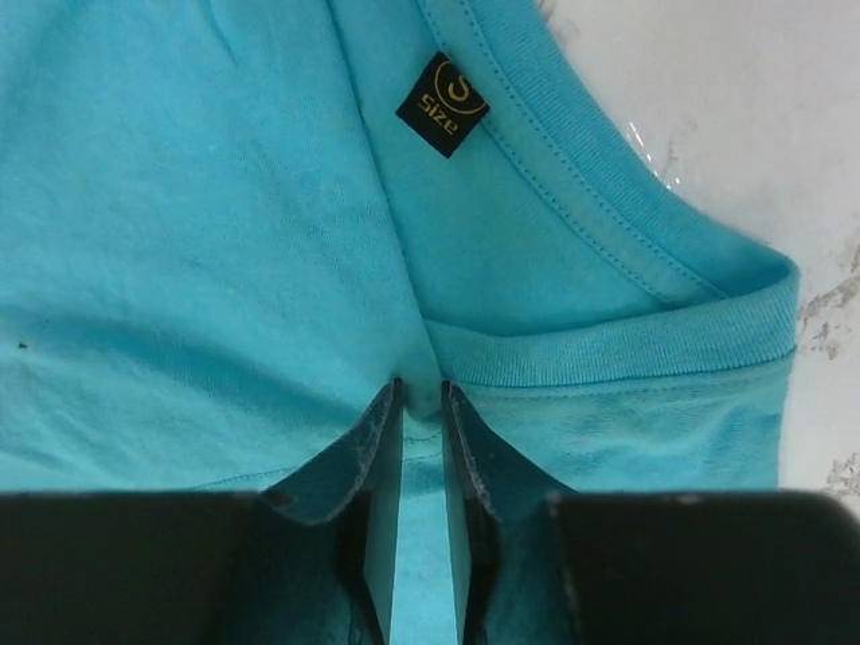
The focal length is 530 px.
Query: To nudge the ribbed collar @ (632, 350) with the gripper, which way should the gripper head, right or left, from the camera's view?
Result: right
Query: If the photo were rotated 180 degrees, would the ribbed collar @ (632, 350) be to the left or right of the black size label @ (444, 105)?
Result: left
Query: Taking the top-left corner as the origin, which would have the minimum y pixel coordinate, the black size label @ (444, 105) or the ribbed collar @ (632, 350)?
Result: the black size label
